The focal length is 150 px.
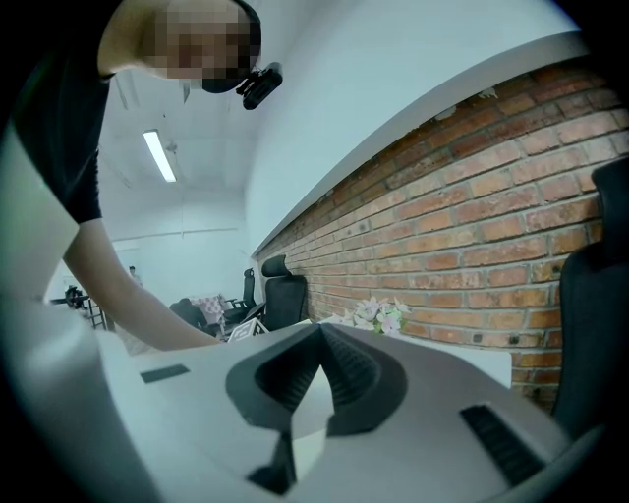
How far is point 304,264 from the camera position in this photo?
3.745 ft

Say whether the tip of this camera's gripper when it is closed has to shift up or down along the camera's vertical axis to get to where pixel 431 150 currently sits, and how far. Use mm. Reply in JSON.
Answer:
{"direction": "up", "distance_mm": 354}

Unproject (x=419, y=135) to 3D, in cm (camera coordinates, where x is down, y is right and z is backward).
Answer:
(-37.2, 32.8, -34.9)

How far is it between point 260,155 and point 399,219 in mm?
1875

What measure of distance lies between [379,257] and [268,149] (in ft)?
4.920

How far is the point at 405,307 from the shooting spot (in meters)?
0.388

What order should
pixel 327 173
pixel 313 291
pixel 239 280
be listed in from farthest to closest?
1. pixel 239 280
2. pixel 313 291
3. pixel 327 173

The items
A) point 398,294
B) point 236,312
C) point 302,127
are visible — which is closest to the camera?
point 398,294

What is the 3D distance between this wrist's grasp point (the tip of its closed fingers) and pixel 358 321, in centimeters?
31.1

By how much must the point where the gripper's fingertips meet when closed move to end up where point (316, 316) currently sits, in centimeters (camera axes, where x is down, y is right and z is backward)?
(45.1, 0.1, -94.2)

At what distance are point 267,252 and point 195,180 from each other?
101.97 inches

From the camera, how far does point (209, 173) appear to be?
251.3cm

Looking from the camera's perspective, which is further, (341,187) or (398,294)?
(341,187)

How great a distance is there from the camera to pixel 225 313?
2321 mm

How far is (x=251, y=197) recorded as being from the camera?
2382mm

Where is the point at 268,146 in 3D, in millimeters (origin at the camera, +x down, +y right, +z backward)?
(-1069, -508, -1311)

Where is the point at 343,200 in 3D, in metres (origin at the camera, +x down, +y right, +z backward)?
(-0.241, 0.127, -0.701)

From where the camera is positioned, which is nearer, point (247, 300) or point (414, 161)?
point (414, 161)

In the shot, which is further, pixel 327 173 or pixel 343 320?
pixel 327 173

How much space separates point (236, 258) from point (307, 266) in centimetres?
269.4

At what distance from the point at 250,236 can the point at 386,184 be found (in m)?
2.709

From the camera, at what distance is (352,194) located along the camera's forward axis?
0.647 m

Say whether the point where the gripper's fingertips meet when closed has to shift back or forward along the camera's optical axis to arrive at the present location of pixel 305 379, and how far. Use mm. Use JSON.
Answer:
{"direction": "back", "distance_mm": 26}

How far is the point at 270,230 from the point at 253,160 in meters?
1.599

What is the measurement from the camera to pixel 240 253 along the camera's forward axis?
3.178 m

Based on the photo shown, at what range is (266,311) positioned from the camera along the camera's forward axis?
1316 millimetres

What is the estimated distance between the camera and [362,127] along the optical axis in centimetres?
38.0
